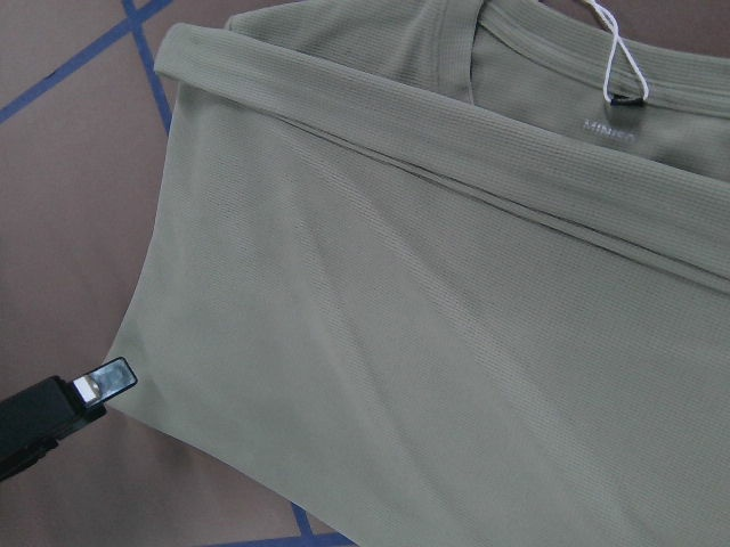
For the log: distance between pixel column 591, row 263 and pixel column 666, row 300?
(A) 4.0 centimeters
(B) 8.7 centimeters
(A)
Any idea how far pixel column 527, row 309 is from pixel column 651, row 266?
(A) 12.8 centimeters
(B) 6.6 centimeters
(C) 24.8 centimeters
(B)
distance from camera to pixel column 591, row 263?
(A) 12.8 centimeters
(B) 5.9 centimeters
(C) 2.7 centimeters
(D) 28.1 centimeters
(D)
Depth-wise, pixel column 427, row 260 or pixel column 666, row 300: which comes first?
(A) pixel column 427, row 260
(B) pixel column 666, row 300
(B)
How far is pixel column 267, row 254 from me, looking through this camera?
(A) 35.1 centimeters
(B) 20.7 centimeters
(A)
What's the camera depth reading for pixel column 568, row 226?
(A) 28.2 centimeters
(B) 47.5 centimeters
(A)
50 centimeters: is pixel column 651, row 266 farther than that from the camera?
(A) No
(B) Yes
(A)
